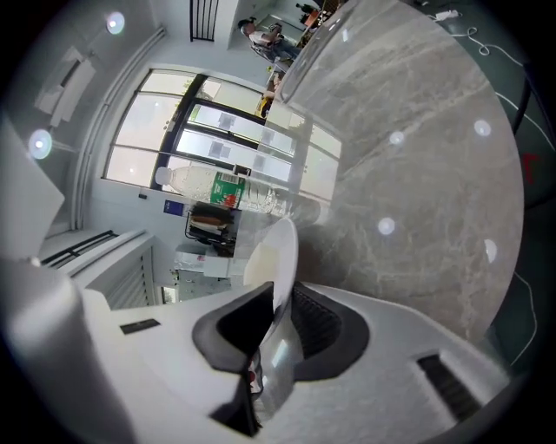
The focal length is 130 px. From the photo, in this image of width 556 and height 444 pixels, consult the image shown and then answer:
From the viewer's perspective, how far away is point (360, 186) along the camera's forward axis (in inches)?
4.14

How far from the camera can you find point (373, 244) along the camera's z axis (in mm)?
87

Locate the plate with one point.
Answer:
(283, 247)

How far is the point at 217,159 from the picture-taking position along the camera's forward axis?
10.227ft

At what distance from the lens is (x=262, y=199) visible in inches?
9.76

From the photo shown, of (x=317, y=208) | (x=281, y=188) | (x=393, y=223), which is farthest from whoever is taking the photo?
(x=281, y=188)

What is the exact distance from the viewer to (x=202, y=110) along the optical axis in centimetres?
269.0

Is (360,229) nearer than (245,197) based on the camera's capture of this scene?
Yes

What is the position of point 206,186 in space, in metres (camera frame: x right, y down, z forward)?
(-0.123, -0.056, 0.203)

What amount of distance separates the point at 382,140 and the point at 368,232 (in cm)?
8.2

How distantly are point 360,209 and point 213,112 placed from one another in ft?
14.508

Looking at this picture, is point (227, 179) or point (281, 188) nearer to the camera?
point (227, 179)

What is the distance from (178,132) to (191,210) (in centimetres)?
217.5

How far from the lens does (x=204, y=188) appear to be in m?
0.203

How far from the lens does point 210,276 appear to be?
261.2 cm

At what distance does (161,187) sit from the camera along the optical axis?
2566mm

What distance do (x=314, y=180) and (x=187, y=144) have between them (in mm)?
4007

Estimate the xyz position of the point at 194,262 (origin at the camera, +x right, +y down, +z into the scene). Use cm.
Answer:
(-187.2, 96.0, 252.6)
